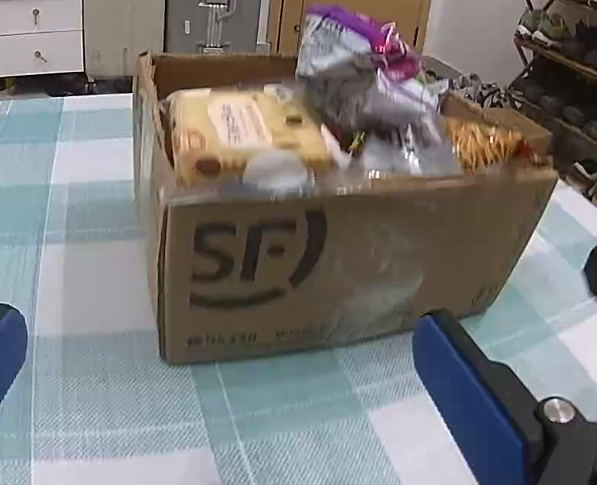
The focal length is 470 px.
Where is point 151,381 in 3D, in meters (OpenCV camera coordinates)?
(-0.105, 0.106, 0.325)

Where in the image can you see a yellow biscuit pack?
(249, 136)

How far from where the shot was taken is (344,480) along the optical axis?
28.7 centimetres

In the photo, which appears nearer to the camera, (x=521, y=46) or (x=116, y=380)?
(x=116, y=380)

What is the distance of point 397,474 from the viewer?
0.29 metres

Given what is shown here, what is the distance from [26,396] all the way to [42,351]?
0.04 m

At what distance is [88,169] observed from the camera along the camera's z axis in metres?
0.53

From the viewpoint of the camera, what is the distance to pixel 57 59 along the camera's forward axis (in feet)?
6.80

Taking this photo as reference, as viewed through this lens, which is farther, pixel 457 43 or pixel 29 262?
pixel 457 43

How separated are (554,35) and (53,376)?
305.1 cm

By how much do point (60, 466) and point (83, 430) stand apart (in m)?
0.03

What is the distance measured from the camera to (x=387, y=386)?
35.4 cm

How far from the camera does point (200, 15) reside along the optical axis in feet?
7.33

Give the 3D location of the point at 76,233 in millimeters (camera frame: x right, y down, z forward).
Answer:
(-224, -5, 435)

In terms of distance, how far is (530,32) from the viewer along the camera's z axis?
2510 millimetres

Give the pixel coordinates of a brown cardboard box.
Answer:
(355, 261)

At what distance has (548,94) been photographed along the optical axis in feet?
8.44

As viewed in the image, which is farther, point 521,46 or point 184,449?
point 521,46

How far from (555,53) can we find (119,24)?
2551 millimetres
